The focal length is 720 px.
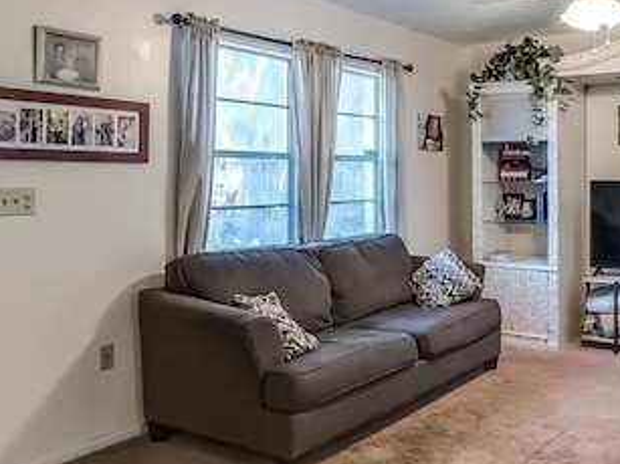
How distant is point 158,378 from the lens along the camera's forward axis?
141 inches

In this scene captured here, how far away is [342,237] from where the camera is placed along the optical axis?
483 cm

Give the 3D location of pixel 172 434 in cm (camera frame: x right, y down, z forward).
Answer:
(-64, 97, 369)

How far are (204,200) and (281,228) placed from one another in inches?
29.6

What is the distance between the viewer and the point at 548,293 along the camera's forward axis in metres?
5.14

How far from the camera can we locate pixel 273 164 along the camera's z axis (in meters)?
4.46

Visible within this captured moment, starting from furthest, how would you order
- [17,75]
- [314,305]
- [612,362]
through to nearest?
[612,362] → [314,305] → [17,75]

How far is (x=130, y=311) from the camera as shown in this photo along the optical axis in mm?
3693

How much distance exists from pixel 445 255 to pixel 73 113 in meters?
2.44

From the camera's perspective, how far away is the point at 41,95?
327 centimetres

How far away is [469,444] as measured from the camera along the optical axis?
3375mm

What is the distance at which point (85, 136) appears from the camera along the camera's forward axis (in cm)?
343

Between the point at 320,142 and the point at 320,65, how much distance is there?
1.60 feet

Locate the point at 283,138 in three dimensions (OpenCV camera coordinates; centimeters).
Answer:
(-15, -58, 449)

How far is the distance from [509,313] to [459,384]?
1242 mm

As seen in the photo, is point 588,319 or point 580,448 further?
point 588,319

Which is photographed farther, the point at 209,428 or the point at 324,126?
the point at 324,126

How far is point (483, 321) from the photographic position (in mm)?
4329

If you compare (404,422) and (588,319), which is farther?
(588,319)

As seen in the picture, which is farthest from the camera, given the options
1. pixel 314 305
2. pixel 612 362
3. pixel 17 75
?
pixel 612 362

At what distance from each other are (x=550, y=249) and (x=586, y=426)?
1.87 metres

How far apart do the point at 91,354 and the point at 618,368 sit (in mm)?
3217

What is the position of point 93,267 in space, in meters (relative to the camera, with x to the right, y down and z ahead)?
(-0.98, 0.16, 3.53)
